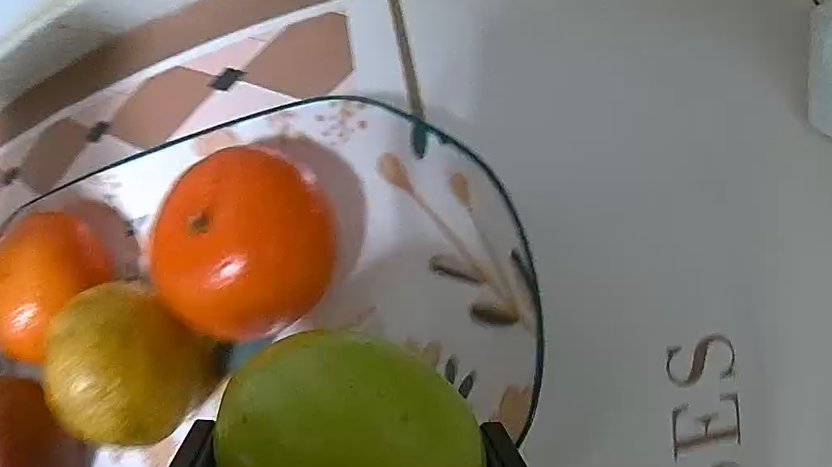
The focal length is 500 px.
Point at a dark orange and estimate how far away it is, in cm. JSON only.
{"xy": [243, 236], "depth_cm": 13.6}
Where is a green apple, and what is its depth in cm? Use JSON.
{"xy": [347, 452], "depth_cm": 8.6}
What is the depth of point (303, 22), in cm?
20.8
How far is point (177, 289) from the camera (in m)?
0.146
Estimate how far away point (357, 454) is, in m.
0.086
